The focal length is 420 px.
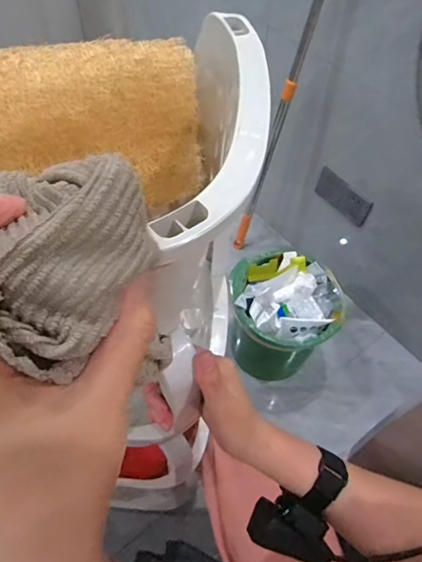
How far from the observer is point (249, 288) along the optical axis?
41.29 inches

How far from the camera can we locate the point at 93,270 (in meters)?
0.133

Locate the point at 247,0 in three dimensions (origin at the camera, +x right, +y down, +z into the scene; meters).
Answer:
(0.088, -0.688, 1.043)

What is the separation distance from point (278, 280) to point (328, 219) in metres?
0.295

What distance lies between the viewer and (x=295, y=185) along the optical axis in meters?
1.229

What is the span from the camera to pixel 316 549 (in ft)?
1.123

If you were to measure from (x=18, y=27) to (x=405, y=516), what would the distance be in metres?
1.715

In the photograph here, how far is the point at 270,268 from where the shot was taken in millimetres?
1046

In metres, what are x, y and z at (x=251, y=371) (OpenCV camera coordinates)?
(0.112, 0.250, 1.151)

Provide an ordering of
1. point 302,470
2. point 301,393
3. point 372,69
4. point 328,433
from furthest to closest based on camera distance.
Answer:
point 301,393, point 328,433, point 372,69, point 302,470

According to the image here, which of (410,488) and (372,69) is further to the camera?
(372,69)

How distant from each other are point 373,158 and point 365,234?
222 mm

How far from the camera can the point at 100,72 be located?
26.1 cm

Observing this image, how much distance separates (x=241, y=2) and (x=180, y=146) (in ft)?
3.191

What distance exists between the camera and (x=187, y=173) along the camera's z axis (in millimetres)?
304

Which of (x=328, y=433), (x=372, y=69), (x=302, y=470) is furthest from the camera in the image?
(x=328, y=433)

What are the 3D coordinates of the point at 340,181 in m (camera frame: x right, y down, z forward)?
(0.344, -0.265, 1.120)

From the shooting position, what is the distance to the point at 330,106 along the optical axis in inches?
40.36

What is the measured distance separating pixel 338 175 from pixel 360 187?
70mm

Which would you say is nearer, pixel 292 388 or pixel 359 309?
pixel 292 388

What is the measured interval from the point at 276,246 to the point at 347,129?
0.470 metres

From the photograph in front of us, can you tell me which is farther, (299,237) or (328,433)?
(299,237)

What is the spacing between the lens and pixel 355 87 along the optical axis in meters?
0.942
